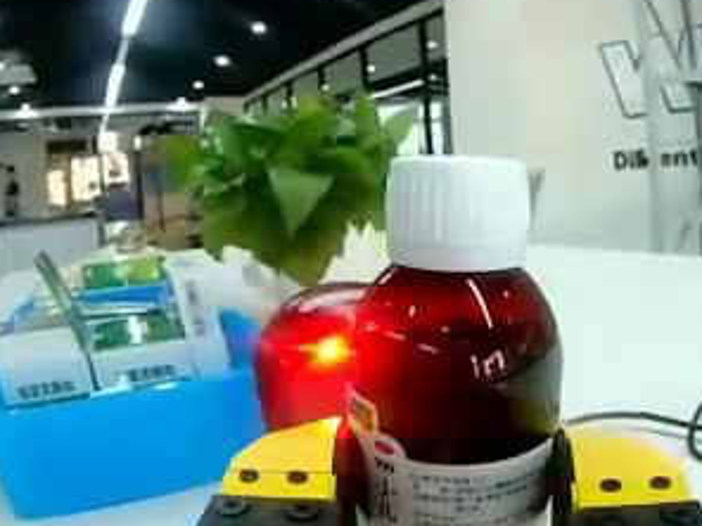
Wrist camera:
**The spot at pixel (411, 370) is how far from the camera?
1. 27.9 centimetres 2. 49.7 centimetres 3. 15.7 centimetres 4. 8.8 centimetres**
4

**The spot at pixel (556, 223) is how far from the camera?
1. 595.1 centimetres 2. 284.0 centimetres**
2

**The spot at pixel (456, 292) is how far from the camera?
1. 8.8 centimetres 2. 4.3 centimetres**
1

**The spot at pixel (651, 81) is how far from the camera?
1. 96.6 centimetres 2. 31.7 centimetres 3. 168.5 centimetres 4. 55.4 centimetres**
3

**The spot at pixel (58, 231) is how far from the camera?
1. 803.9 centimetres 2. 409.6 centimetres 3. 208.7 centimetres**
2

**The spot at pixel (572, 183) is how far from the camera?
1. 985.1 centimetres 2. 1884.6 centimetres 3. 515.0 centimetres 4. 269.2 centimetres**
4

